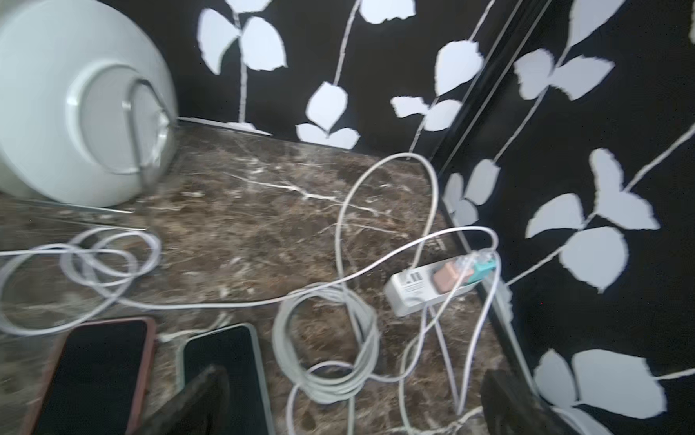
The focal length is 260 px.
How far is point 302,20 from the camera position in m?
0.42

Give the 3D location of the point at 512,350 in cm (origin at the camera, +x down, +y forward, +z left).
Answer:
(17.7, 36.7, -23.5)

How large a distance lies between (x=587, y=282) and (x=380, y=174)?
0.37 metres

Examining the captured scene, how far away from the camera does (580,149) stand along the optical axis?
37.1cm

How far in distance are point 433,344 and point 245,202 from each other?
34.0 cm

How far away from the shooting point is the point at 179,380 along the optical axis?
25.9cm

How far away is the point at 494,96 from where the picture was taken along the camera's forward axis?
20.20 inches

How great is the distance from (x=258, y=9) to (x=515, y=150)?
47.4 cm

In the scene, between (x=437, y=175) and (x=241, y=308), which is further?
(x=437, y=175)

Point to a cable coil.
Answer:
[324,344]

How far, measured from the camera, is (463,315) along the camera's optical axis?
0.39 metres

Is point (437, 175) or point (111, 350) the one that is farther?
point (437, 175)

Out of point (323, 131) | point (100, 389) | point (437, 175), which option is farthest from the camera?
point (437, 175)

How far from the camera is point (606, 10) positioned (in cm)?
34.4

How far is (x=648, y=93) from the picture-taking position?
0.30 metres

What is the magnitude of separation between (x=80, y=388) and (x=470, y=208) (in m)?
0.63

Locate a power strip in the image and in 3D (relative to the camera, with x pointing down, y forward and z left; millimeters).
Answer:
[438, 287], at (93, 368, -128)

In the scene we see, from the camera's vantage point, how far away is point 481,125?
54.6cm

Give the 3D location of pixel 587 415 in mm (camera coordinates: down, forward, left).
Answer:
(248, 340, -322)
